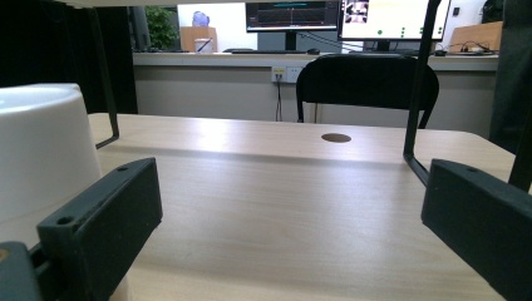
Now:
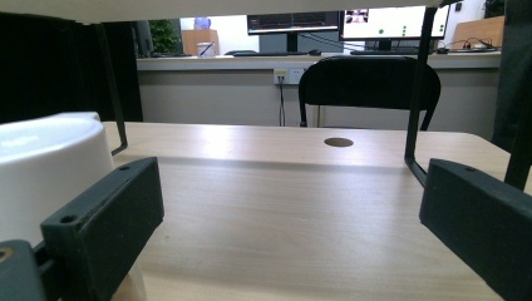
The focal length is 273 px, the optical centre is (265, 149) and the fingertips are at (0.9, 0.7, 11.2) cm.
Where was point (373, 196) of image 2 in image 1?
[371, 191]
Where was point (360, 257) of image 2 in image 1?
[358, 252]
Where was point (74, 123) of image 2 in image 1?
[49, 91]
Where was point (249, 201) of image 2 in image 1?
[243, 193]
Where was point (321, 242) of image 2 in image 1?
[318, 236]
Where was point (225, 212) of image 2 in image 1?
[217, 204]
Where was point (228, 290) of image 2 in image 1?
[219, 283]
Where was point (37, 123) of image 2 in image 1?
[8, 91]
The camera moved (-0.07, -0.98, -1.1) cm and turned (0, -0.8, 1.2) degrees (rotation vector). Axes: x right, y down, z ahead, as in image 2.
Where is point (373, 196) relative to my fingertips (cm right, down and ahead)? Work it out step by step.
Match in image 1: (371, 191)
Lens distortion: small
Corrected for the turn = (371, 191) rotated by (0, 0.8, -1.2) degrees = (376, 189)
Shift in y = 189 - 196 = -7 px, too small to triangulate
Depth ≈ 30.6 cm
Right of the camera = (x - centre x) * depth / focal length = (373 - 265) * 30.6 / 273 = 12.1 cm
Down from the camera = (y - centre y) * depth / focal length = (196 - 149) * 30.6 / 273 = 5.3 cm
From the fingertips = (right, down, depth) - fingertips = (12.1, 5.3, 30.6) - (0.9, 0.7, 11.2) = (11.2, 4.6, 19.4) cm
Between the fingers? no
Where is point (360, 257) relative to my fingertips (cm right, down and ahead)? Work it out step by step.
Match in image 1: (358, 252)
Lens distortion: small
Corrected for the turn = (358, 252) rotated by (0, 0.8, -1.2) degrees = (364, 250)
Shift in y = 250 - 257 = -7 px, too small to triangulate
Depth ≈ 21.9 cm
Right of the camera ≈ 7.7 cm
Down from the camera ≈ 8.8 cm
From the fingertips = (right, down, depth) - fingertips = (7.7, 8.8, 21.9) - (0.9, 0.7, 11.2) = (6.8, 8.1, 10.7) cm
Between the fingers? no
